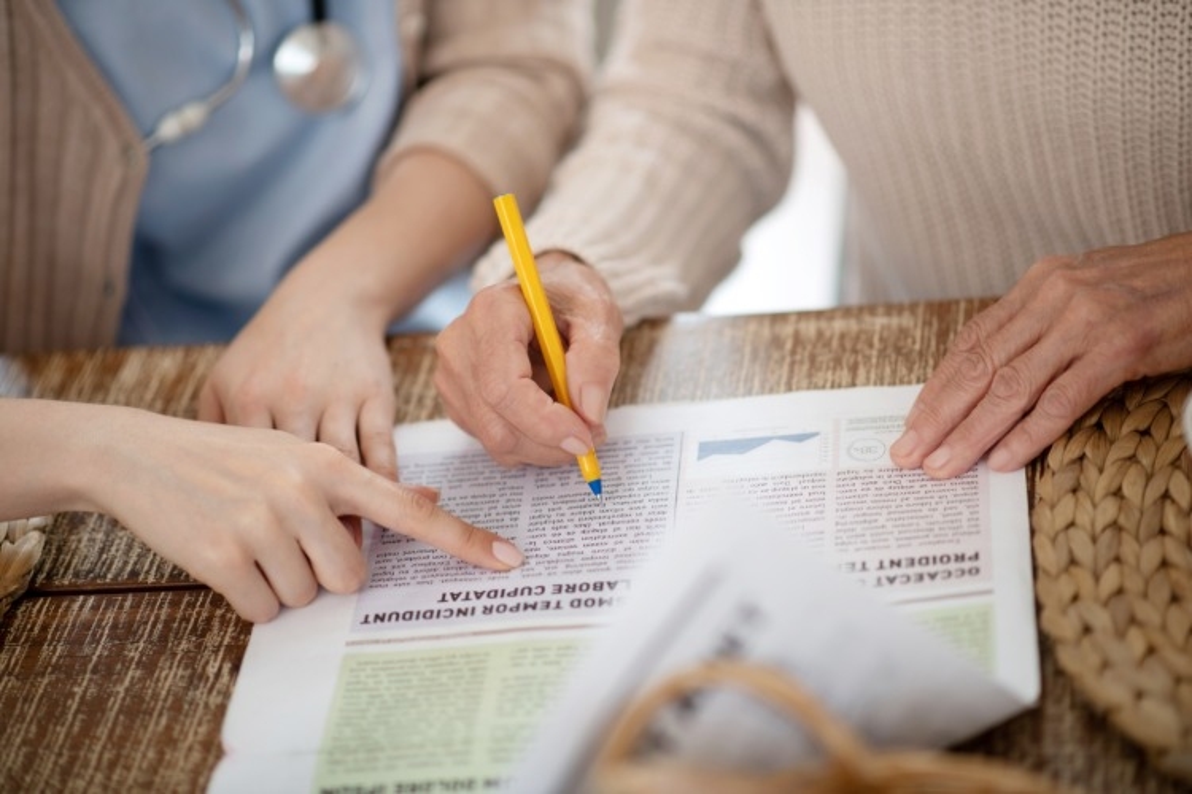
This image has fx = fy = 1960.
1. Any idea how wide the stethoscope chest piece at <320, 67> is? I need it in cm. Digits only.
4.4
